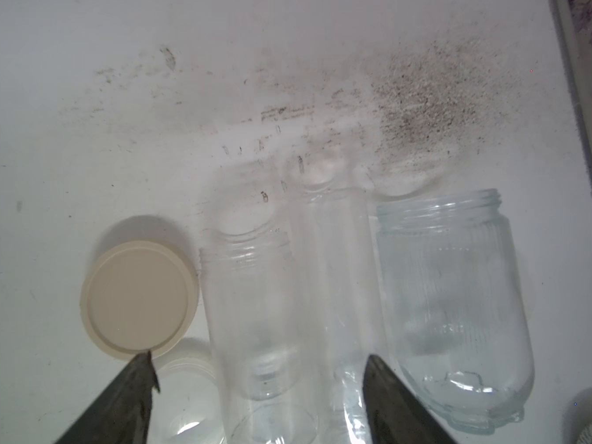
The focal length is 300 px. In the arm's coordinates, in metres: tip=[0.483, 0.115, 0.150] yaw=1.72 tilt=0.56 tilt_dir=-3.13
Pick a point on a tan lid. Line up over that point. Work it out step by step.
Tan lid: at (141, 286)
Going straight down, the gripper lands at: (243, 289)
Offset right in the picture ≈ -0.076 m
Offset up in the picture ≈ 0.004 m
Picture right, in the arm's axes = (cos(yaw), sin(yaw)) = (cos(1.72), sin(1.72)) = (-0.149, 0.989)
Picture up, in the arm's axes = (-sin(yaw), cos(yaw)) = (-0.989, -0.149)
Move = offset right * picture right + offset up * picture up = -0.076 * (-0.149, 0.989) + 0.004 * (-0.989, -0.149) = (0.007, -0.076) m
Goal = tip + move = (0.483, 0.115) + (0.007, -0.076) = (0.490, 0.039) m
Distance to move = sqrt(0.007^2 + (-0.076)^2) = 0.076 m
Lined up already (within 0.02 m)? 0.076 >= 0.02, so no
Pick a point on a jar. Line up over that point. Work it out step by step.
Jar: at (258, 323)
Going straight down, the gripper lands at: (243, 289)
Offset right in the picture ≈ 0.013 m
Offset up in the picture ≈ -0.024 m
Picture right, in the arm's axes = (cos(yaw), sin(yaw)) = (cos(1.72), sin(1.72)) = (-0.149, 0.989)
Picture up, in the arm's axes = (-sin(yaw), cos(yaw)) = (-0.989, -0.149)
Move = offset right * picture right + offset up * picture up = 0.013 * (-0.149, 0.989) + (-0.024) * (-0.989, -0.149) = (0.022, 0.016) m
Goal = tip + move = (0.483, 0.115) + (0.022, 0.016) = (0.505, 0.131) m
Distance to move = sqrt(0.022^2 + 0.016^2) = 0.027 m
Lined up already (within 0.02 m)? 0.027 >= 0.02, so no
